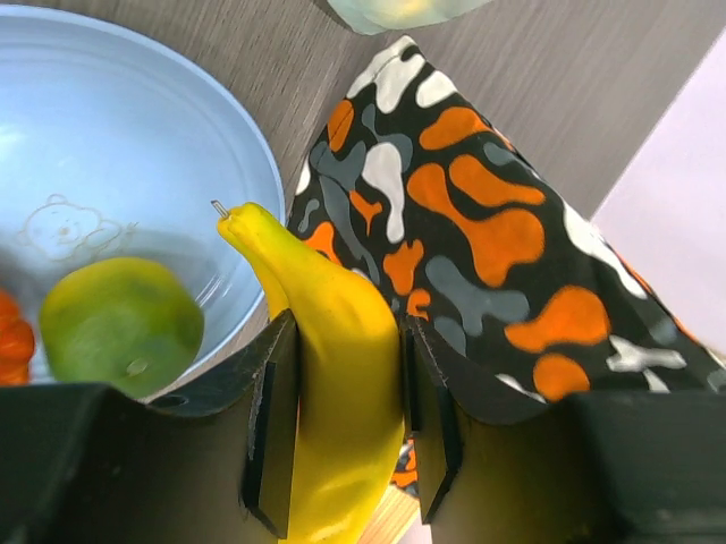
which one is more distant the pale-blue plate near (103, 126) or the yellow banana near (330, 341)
The pale-blue plate.
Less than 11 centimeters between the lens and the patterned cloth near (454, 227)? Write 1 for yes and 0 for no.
0
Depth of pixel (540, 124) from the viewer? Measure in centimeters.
39.6 centimeters.
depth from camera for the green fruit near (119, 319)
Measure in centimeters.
19.3 centimeters.
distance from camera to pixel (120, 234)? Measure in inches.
8.9 inches.
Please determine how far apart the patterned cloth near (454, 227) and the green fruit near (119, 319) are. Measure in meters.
0.155 meters.
